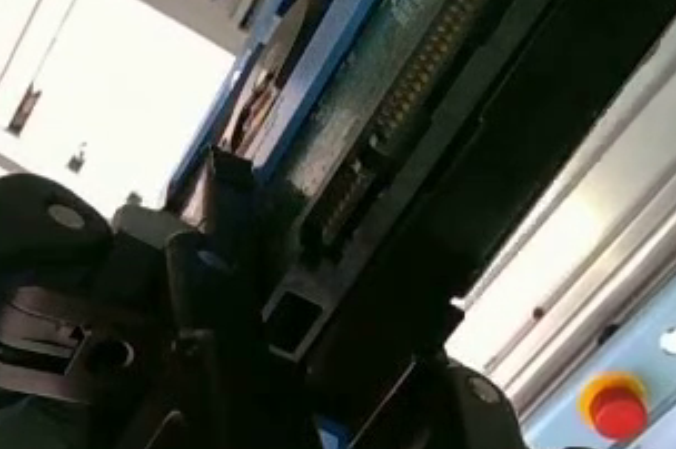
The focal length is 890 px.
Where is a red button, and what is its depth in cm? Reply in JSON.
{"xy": [619, 414], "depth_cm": 49.1}
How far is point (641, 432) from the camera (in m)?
0.523
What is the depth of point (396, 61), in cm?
12.1
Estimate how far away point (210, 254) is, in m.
0.117
